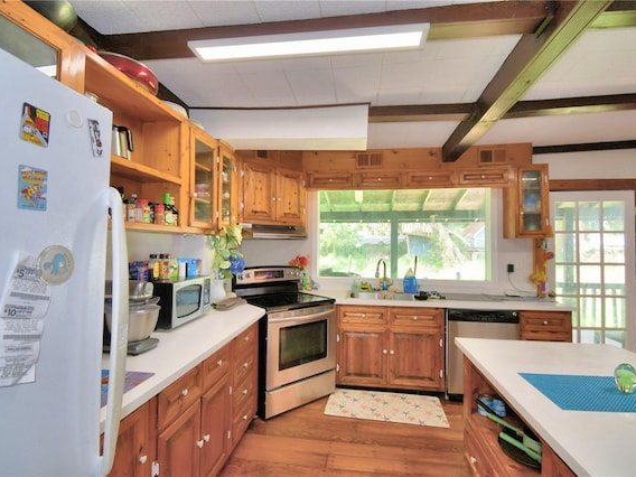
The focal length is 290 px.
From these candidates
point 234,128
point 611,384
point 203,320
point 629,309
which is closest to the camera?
point 611,384

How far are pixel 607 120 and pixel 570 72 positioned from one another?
1214mm

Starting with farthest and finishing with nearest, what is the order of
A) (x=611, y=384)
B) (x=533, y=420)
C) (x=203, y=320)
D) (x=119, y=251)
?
(x=203, y=320) → (x=611, y=384) → (x=533, y=420) → (x=119, y=251)

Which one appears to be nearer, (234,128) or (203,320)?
(203,320)

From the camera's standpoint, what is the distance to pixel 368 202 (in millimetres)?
3683

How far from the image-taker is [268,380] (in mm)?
2394

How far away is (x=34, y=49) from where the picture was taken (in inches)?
40.1

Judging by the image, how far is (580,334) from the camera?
322cm

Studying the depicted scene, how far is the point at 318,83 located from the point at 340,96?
0.79 feet

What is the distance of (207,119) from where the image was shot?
2461 mm

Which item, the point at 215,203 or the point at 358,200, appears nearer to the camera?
the point at 215,203

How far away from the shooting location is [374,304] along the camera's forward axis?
2947mm

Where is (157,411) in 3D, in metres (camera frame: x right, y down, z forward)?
(-0.65, 0.70, 1.19)

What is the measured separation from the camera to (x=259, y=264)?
142 inches

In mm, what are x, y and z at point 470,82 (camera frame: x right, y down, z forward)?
(1032, -1054, 1987)

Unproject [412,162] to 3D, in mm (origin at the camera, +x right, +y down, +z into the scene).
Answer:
(1061, -846, 3301)

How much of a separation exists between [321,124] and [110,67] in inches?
55.6

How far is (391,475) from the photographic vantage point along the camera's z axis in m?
1.86

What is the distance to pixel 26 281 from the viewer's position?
0.59 meters

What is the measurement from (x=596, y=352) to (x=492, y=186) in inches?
79.1

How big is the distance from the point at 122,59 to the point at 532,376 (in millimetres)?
2480

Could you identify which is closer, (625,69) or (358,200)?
(625,69)

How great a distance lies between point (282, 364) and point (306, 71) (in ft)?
7.30
